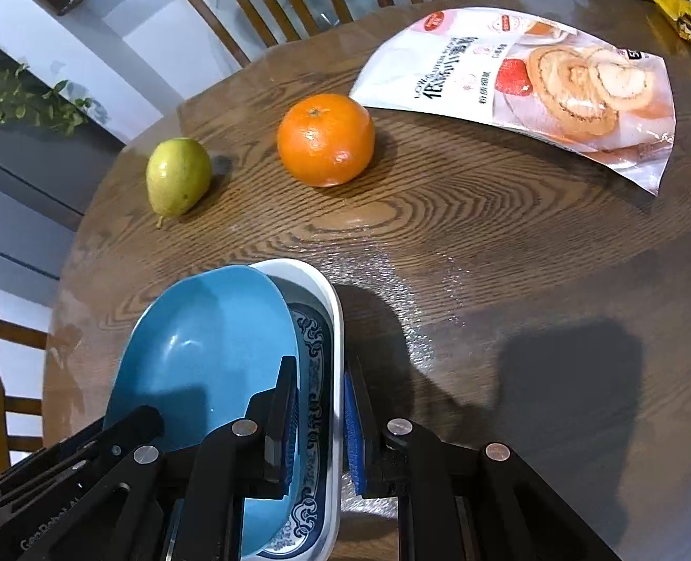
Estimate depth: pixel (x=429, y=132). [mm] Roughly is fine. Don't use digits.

One hundred ninety-six millimetres

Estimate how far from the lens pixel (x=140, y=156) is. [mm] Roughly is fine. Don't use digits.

Three hundred twenty-one millimetres

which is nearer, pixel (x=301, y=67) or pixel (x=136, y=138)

Pixel (x=301, y=67)

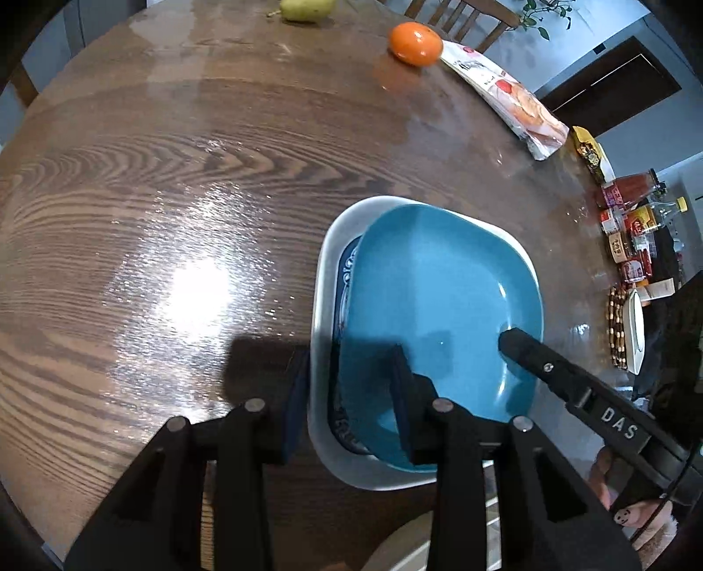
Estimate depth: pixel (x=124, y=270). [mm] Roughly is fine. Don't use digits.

One hundred two millimetres

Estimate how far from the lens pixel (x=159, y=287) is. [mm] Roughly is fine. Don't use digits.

One hundred nine millimetres

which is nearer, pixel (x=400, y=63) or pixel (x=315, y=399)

Pixel (x=315, y=399)

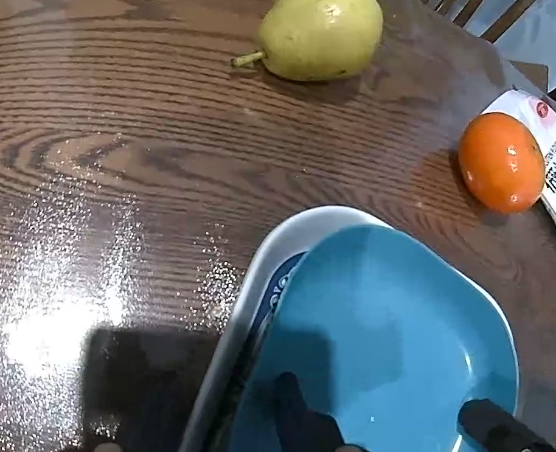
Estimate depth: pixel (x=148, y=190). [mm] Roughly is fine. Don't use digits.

One hundred forty millimetres

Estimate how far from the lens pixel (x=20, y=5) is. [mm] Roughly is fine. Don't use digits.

One hundred fifty-four millimetres

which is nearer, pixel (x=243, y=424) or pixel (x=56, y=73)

Pixel (x=243, y=424)

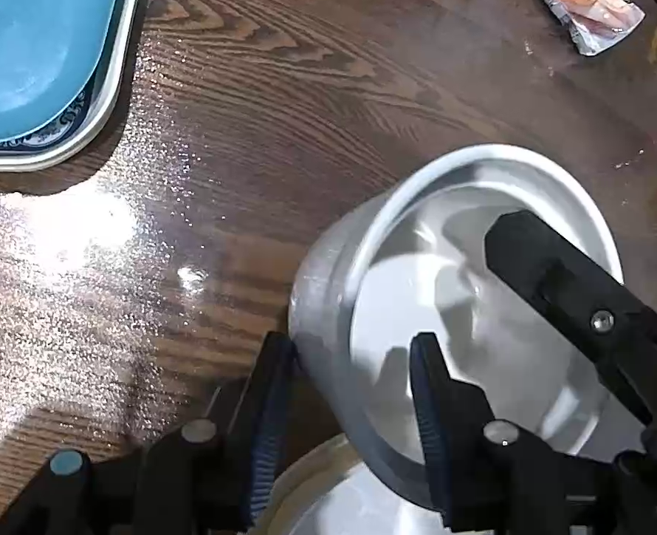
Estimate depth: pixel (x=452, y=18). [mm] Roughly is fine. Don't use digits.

Two hundred seventy-eight millimetres

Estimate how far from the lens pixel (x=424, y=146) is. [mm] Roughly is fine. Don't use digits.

Two hundred fifty-two millimetres

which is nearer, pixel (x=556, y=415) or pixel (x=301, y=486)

Pixel (x=556, y=415)

